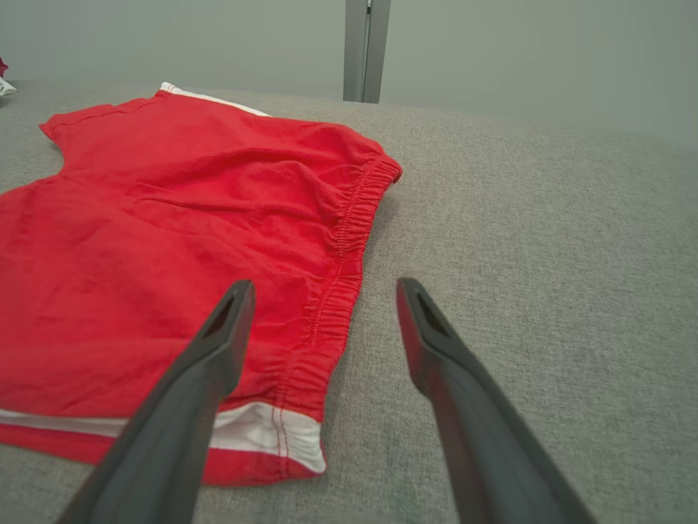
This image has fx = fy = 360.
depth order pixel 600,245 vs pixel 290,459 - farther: pixel 600,245
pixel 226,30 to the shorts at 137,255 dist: 58.2 centimetres
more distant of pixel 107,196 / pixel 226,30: pixel 226,30
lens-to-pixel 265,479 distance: 12.6 centimetres
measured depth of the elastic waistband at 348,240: 18.9 centimetres
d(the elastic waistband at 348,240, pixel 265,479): 11.3 centimetres
